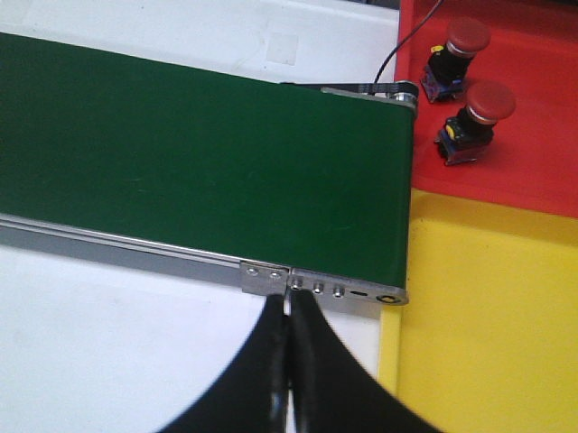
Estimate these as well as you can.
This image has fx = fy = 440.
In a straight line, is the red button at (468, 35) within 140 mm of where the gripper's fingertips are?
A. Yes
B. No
B

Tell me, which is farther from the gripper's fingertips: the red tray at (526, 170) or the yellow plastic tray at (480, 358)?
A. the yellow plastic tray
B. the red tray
B

